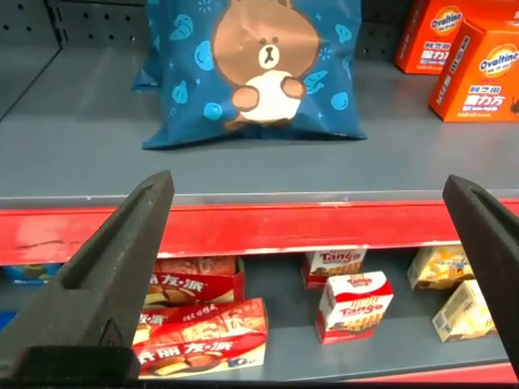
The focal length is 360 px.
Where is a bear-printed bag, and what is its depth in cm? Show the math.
Position in the image: (255, 54)
Edge pixels: (162, 74), (351, 67)
Span in the image = √((351 - 162)² + (74 - 67)²) = 189 px
Real span ≈ 16.5 cm
Depth = focal length × real span / span in the image = 360 × 16.5 / 189 = 31.4 cm
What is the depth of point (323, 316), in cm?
59.6
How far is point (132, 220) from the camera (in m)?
0.096
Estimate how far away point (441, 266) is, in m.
0.692
